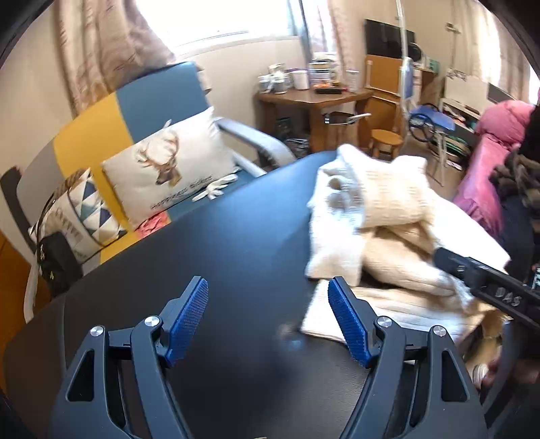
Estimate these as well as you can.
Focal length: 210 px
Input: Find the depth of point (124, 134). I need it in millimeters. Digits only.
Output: 638
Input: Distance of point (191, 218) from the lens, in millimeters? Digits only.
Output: 421
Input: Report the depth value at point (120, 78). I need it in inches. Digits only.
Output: 21.9
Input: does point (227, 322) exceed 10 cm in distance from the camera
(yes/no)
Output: Yes
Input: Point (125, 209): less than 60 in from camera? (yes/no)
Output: Yes
